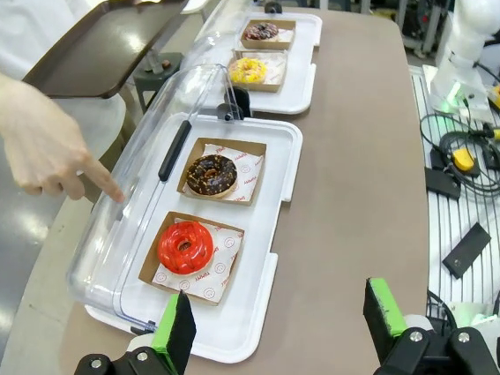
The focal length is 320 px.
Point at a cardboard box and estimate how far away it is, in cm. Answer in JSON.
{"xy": [255, 148], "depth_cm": 60.7}
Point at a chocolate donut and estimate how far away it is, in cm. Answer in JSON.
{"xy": [212, 175], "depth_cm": 57.2}
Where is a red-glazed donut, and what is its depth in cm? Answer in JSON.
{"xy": [184, 251], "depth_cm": 49.6}
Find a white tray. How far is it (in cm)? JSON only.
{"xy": [229, 326], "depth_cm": 45.4}
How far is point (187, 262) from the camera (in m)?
0.482
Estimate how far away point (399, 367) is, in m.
0.078
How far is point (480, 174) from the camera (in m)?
0.698
